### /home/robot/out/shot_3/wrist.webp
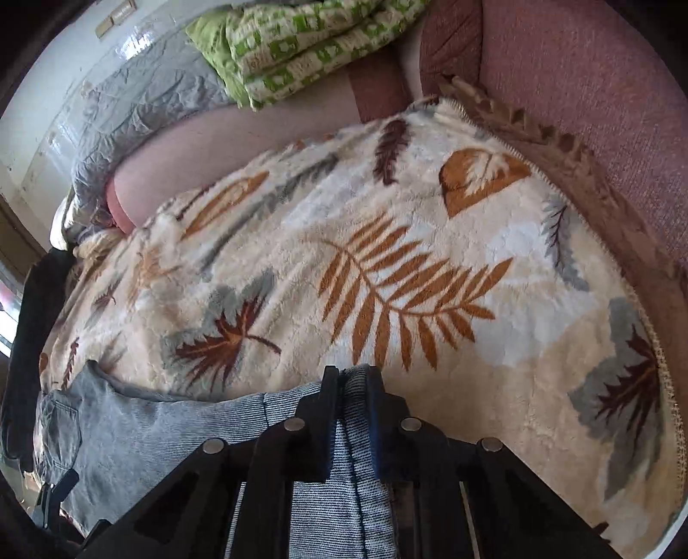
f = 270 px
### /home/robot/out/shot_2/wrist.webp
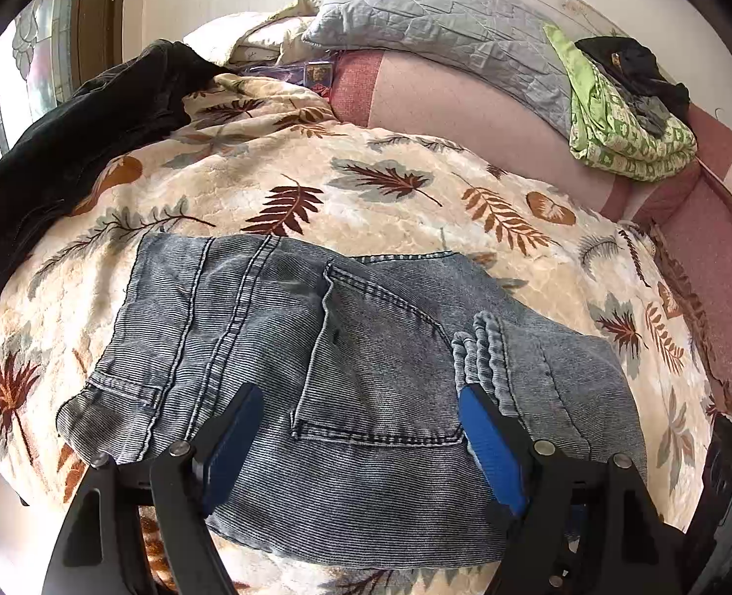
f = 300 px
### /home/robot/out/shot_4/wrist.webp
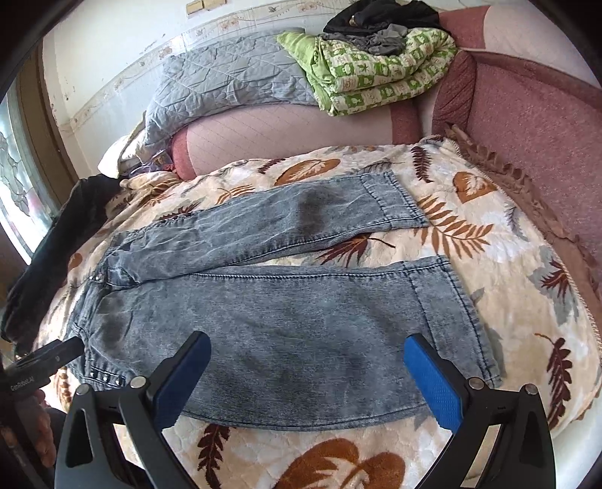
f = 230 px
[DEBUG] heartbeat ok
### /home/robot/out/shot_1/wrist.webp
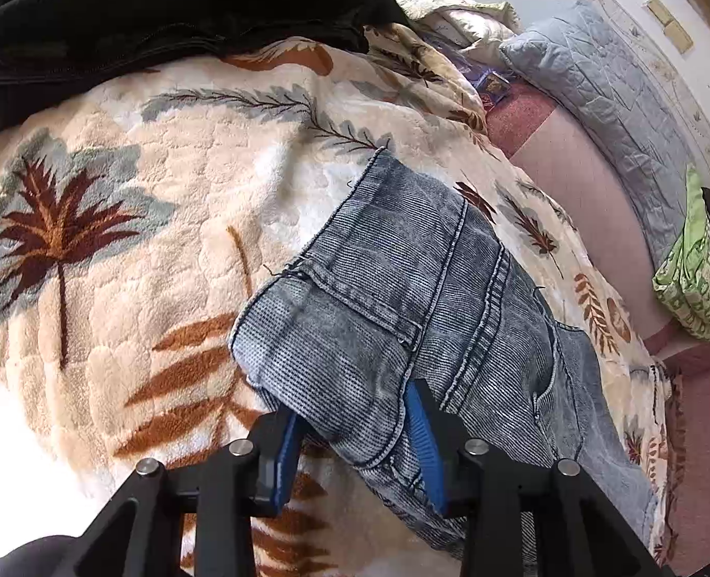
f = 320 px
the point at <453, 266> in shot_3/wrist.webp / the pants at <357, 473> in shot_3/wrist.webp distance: 162 mm
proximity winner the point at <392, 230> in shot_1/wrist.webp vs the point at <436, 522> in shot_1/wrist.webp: the point at <436, 522> in shot_1/wrist.webp
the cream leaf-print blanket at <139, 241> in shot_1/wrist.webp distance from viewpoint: 122 mm
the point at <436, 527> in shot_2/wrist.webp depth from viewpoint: 114 mm
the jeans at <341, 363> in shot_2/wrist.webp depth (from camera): 163 mm
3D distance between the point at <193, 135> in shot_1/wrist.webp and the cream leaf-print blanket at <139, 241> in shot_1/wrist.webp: 87 mm
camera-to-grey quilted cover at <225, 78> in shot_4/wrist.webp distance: 462 mm
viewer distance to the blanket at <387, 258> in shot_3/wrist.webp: 216 mm
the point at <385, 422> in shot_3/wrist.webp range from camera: 83 mm
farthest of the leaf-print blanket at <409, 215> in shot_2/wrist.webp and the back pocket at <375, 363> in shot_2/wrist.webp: the leaf-print blanket
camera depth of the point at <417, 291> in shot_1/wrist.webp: 144 mm
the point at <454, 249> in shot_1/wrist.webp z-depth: 171 mm
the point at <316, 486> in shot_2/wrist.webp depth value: 121 mm
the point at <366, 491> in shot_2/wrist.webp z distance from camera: 124 mm
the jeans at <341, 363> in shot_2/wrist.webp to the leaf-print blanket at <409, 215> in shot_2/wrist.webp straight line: 219 mm
